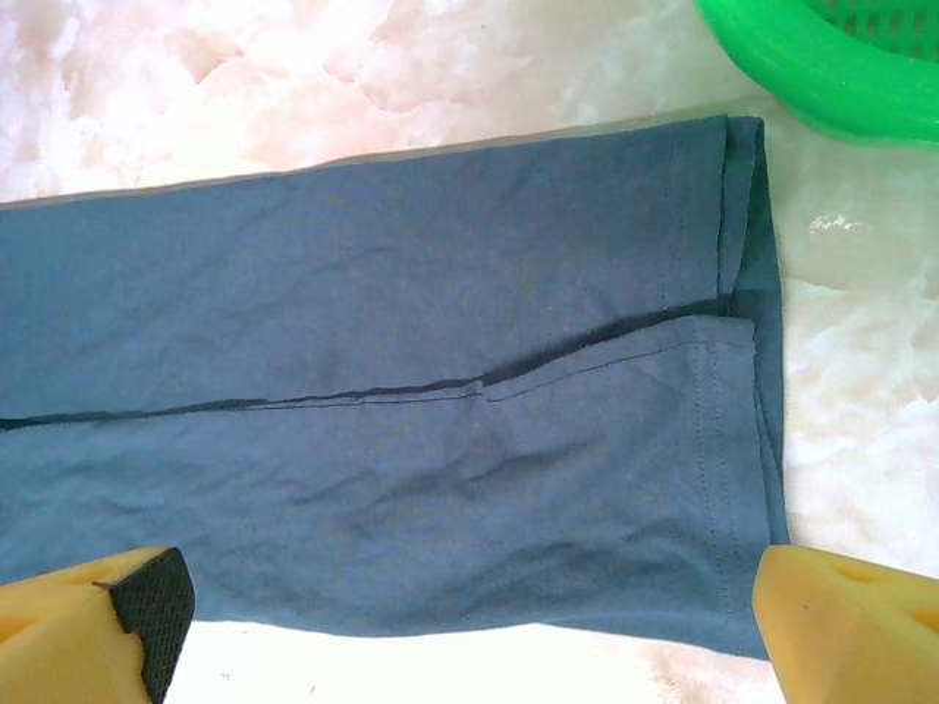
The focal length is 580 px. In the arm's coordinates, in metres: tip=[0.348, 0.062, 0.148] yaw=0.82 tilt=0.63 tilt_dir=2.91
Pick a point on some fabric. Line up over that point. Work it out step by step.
Fabric: pixel (445, 392)
Going straight down, the gripper lands at: (592, 478)
Offset right in the image ~ -0.060 m
Offset up in the image ~ 0.035 m
Image right, in the arm's axes = (cos(yaw), sin(yaw)) = (cos(0.82), sin(0.82)) = (0.682, 0.731)
Image up, in the arm's axes = (-sin(yaw), cos(yaw)) = (-0.731, 0.682)
Move = offset right * image right + offset up * image up = -0.060 * (0.682, 0.731) + 0.035 * (-0.731, 0.682) = (-0.067, -0.020) m
Goal = tip + move = (0.348, 0.062) + (-0.067, -0.020) = (0.281, 0.042) m
Length of the move = sqrt((-0.067)**2 + (-0.020)**2) = 0.070 m
Already lined up (within 0.02 m)? 0.070 >= 0.02, so no
